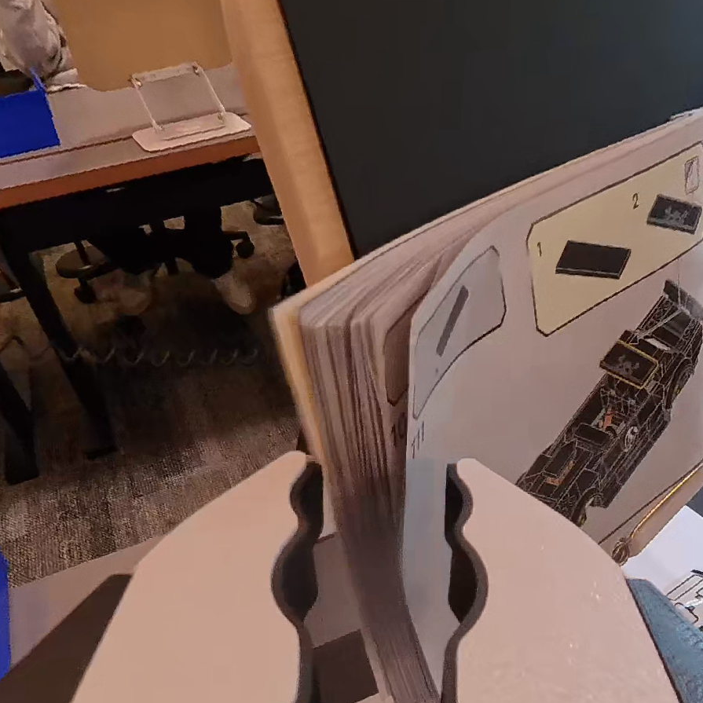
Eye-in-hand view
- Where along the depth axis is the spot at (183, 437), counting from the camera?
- 178.0 cm.
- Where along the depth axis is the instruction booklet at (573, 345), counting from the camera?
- 19.0 cm.
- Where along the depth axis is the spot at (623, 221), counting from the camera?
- 19.7 cm.
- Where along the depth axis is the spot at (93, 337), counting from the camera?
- 233.4 cm.
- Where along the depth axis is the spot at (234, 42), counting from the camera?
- 15.5 cm.
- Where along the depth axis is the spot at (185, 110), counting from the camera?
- 157.4 cm.
